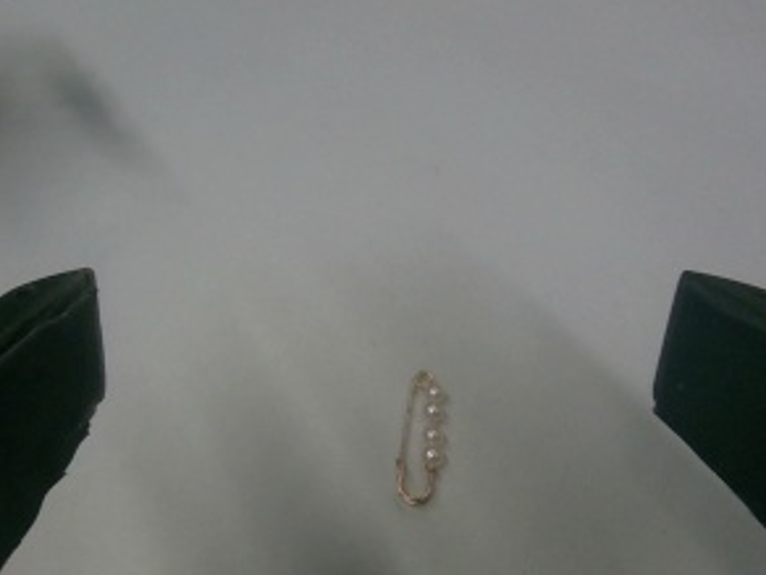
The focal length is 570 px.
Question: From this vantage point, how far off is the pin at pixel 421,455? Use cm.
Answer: 15.3 cm

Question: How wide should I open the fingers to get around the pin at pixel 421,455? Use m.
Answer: 0.013 m

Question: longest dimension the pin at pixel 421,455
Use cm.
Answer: 3.8 cm

